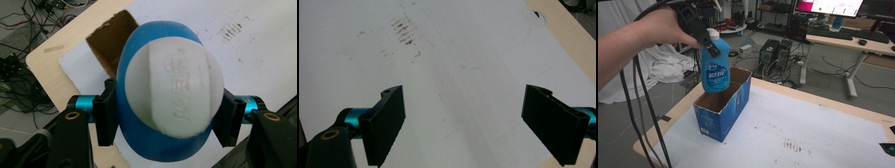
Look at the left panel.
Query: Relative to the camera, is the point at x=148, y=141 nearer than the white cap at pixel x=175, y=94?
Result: nope
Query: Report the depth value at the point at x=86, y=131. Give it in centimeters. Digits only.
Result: 6.0
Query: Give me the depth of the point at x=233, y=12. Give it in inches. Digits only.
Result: 17.4
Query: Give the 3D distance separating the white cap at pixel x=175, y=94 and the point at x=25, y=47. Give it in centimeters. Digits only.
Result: 154.6
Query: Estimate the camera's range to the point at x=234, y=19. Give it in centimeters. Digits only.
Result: 43.9
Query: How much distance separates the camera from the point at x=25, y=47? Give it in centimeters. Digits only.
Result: 120.3
